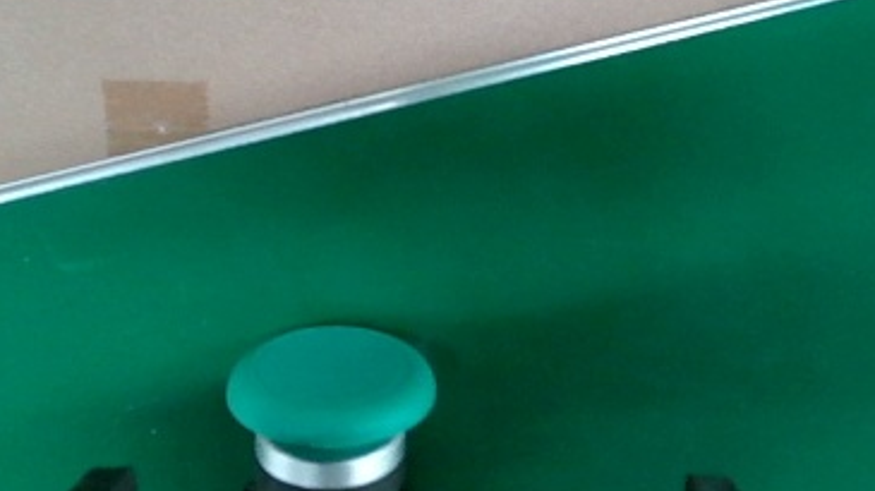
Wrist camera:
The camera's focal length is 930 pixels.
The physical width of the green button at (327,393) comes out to 3.9cm.
